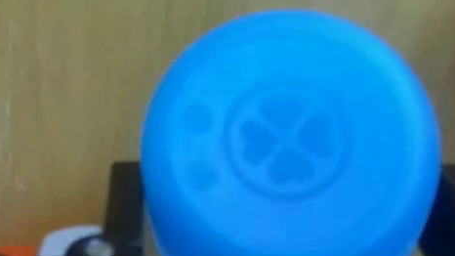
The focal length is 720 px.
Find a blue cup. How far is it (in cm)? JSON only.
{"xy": [292, 149], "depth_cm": 12.8}
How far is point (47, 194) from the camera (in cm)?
26.2
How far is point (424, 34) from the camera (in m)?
0.209
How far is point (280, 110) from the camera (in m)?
0.130
